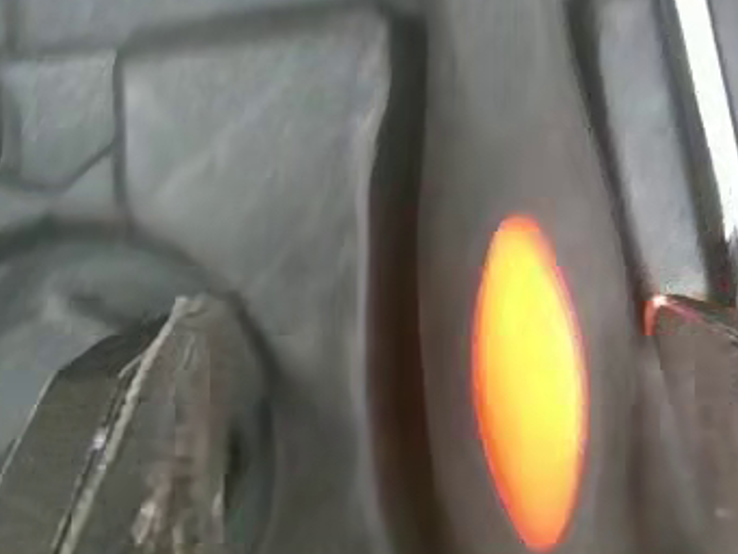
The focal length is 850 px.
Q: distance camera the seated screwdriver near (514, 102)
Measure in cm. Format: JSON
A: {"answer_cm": 9.6}
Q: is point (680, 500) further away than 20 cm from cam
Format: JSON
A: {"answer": false}
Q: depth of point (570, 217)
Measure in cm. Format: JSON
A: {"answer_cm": 9.4}
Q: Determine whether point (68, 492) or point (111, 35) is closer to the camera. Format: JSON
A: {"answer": "point (68, 492)"}
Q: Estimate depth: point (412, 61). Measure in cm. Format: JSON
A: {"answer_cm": 10.4}
